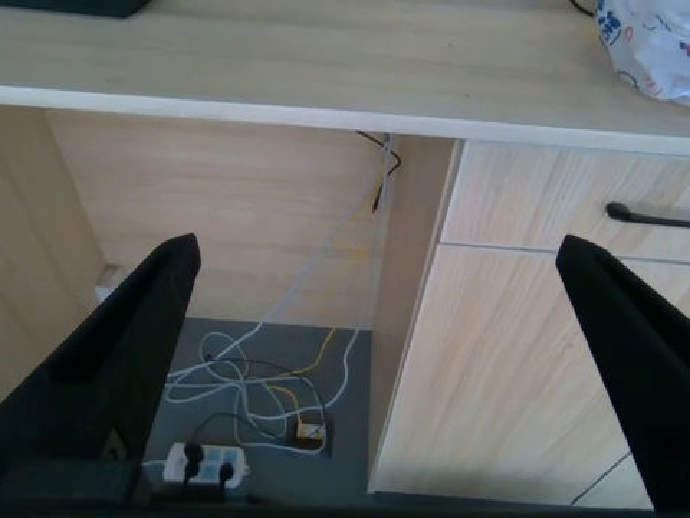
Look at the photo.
<question>Which is at a greater distance from the camera, pixel (111,258) or pixel (130,187)?</question>
<answer>Pixel (111,258)</answer>
